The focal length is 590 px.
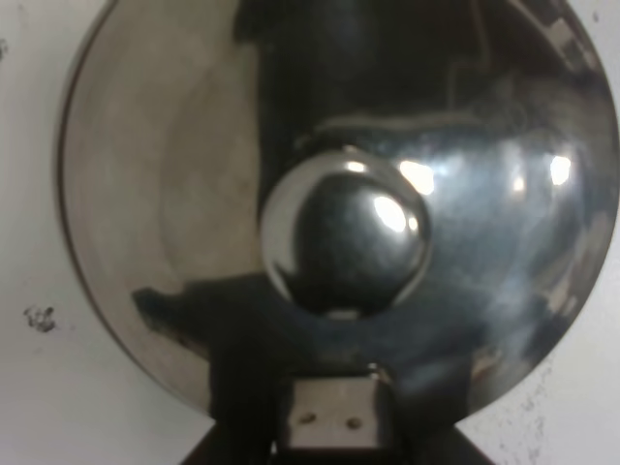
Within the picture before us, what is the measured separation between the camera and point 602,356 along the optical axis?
0.514 ft

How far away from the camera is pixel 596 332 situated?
0.512 feet

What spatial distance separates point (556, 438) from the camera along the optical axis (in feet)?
0.532

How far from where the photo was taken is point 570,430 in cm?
16.1

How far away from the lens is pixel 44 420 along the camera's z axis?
18.1 centimetres

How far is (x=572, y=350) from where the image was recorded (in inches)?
6.22

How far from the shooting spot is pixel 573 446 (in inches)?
6.36

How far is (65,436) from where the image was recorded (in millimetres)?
181
